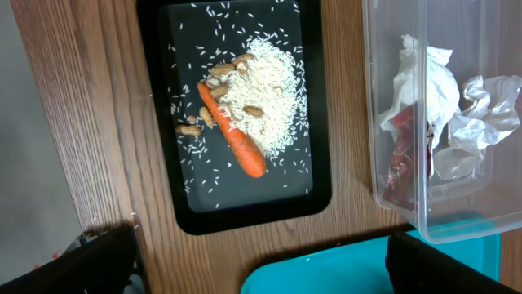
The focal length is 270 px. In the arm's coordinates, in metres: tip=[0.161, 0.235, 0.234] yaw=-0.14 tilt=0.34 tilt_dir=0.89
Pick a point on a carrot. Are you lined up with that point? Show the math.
Carrot: at (232, 134)
Going straight down, the gripper lands at: (226, 144)
Error right in the picture ≈ 0.007 m
Error up in the picture ≈ 0.014 m
Picture right, in the arm's axes = (cos(yaw), sin(yaw)) = (cos(-0.14), sin(-0.14)) = (0.990, -0.140)
Picture up, in the arm's axes = (-sin(yaw), cos(yaw)) = (0.140, 0.990)
Move = error right × picture right + error up × picture up = 0.007 × (0.990, -0.140) + 0.014 × (0.140, 0.990) = (0.009, 0.013) m
Target = tip + move = (0.161, 0.235) + (0.009, 0.013) = (0.170, 0.248) m
Distance to move = √(0.009² + 0.013²) = 0.016 m
Lined up (within 0.02 m)? 0.016 < 0.02, so yes
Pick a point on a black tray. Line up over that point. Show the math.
Black tray: at (320, 122)
Going straight down, the gripper lands at: (226, 144)
Error right in the picture ≈ 0.122 m
Error up in the picture ≈ 0.026 m
Picture right, in the arm's axes = (cos(yaw), sin(yaw)) = (cos(-0.14), sin(-0.14)) = (0.990, -0.140)
Picture up, in the arm's axes = (-sin(yaw), cos(yaw)) = (0.140, 0.990)
Move = error right × picture right + error up × picture up = 0.122 × (0.990, -0.140) + 0.026 × (0.140, 0.990) = (0.124, 0.009) m
Target = tip + move = (0.161, 0.235) + (0.124, 0.009) = (0.285, 0.244) m
Distance to move = √(0.124² + 0.009²) = 0.124 m
Lined up before moving (within 0.02 m)? 0.124 ≥ 0.02, so no
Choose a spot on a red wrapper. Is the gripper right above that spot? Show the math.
Red wrapper: at (400, 159)
Going straight down, the gripper lands at: (226, 144)
Error right in the picture ≈ 0.209 m
Error up in the picture ≈ -0.015 m
Picture right, in the arm's axes = (cos(yaw), sin(yaw)) = (cos(-0.14), sin(-0.14)) = (0.990, -0.140)
Picture up, in the arm's axes = (-sin(yaw), cos(yaw)) = (0.140, 0.990)
Move = error right × picture right + error up × picture up = 0.209 × (0.990, -0.140) + (-0.015) × (0.140, 0.990) = (0.205, -0.044) m
Target = tip + move = (0.161, 0.235) + (0.205, -0.044) = (0.366, 0.191) m
Distance to move = √(0.205² + (-0.044)²) = 0.210 m
Lined up (within 0.02 m)? 0.210 ≥ 0.02, so no
